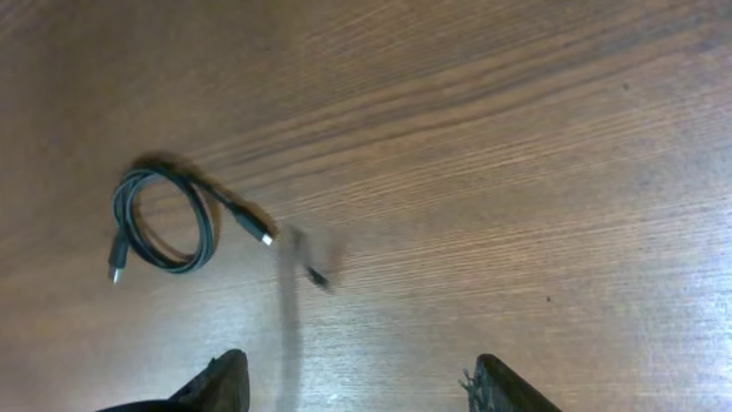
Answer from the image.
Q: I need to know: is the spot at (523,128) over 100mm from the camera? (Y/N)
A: Y
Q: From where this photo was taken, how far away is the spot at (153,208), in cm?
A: 34.5cm
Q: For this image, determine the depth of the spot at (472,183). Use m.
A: 0.248m
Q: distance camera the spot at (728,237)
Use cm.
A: 21.2cm
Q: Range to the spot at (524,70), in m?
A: 0.219m
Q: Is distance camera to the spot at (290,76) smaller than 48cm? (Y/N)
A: Y
